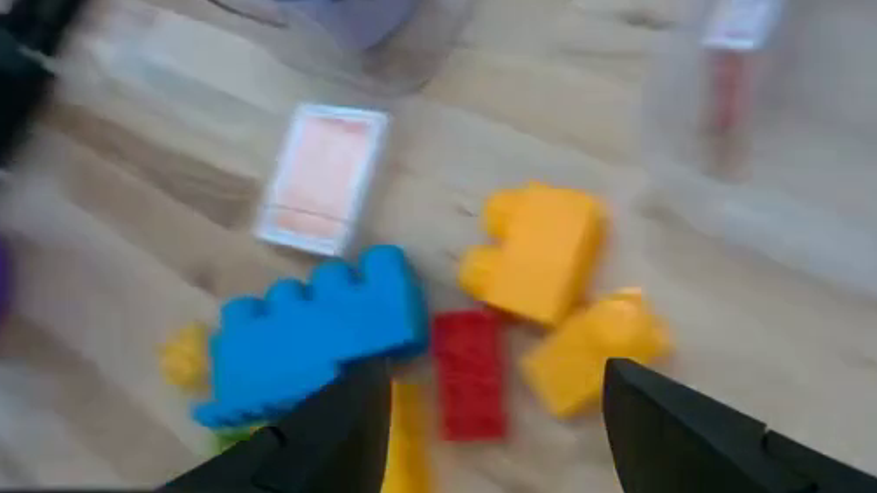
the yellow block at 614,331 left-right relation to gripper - Right.
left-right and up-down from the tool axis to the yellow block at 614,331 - Right 6 centimetres, down 4 centimetres.
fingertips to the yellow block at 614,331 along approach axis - 11 centimetres.
